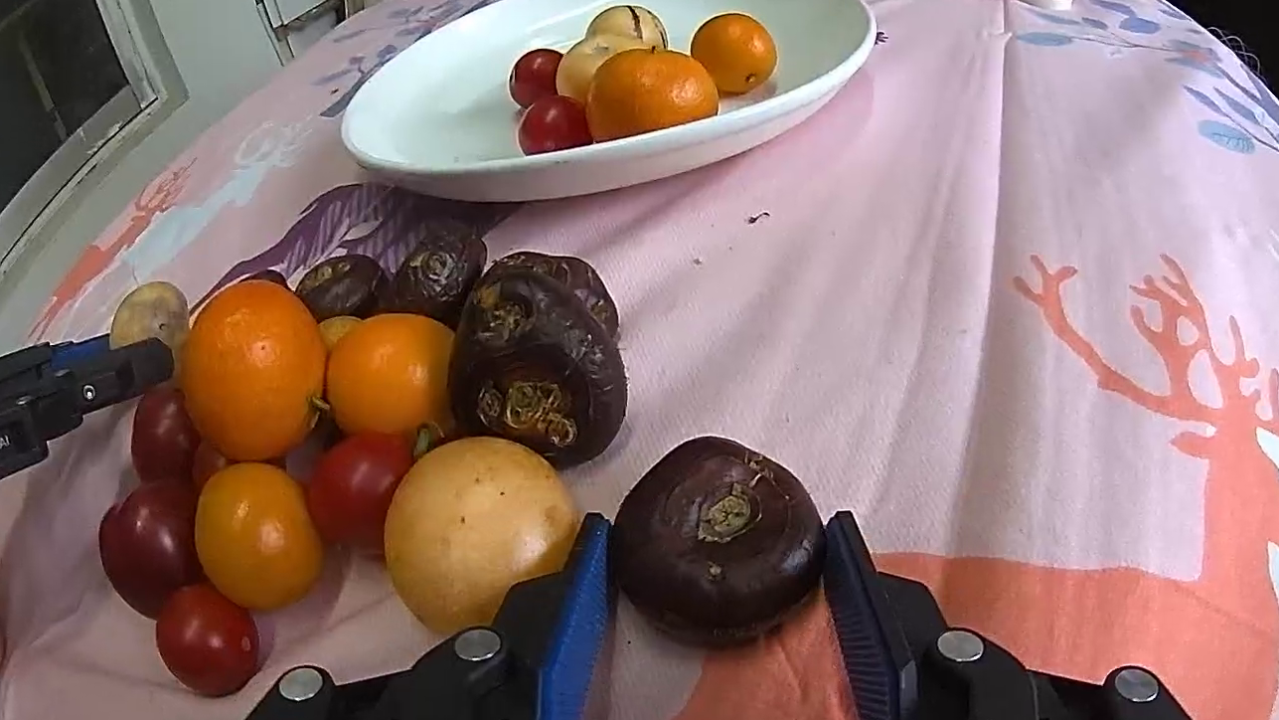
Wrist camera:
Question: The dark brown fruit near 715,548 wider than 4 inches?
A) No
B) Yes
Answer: A)

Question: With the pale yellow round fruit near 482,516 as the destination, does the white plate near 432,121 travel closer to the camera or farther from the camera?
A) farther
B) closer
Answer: B)

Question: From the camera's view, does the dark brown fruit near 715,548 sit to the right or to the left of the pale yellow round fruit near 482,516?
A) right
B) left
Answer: A)

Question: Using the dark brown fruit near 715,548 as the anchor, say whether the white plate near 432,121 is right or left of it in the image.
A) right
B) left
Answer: B)

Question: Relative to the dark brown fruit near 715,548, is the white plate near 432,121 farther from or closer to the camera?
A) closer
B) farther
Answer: B)

